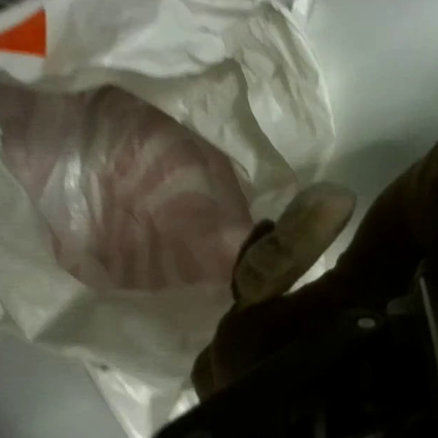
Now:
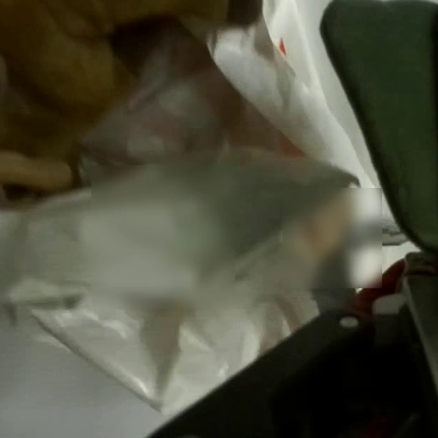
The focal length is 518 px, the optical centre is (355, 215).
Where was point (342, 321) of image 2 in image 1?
on the gripper
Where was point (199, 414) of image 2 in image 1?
on the gripper
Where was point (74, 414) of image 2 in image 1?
[105, 434]
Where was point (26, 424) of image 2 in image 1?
[73, 430]
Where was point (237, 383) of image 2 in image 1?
on the gripper
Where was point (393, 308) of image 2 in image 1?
on the gripper
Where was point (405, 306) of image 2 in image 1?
on the gripper
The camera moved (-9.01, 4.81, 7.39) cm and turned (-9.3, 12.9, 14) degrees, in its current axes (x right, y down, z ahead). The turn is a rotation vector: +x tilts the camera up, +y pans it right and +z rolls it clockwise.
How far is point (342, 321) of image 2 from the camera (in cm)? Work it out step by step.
In image 1: it moves with the camera, so can't triangulate
Estimated depth ~ 11.8 cm
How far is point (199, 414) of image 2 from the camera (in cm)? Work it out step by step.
In image 1: it moves with the camera, so can't triangulate
Estimated depth ~ 8.9 cm
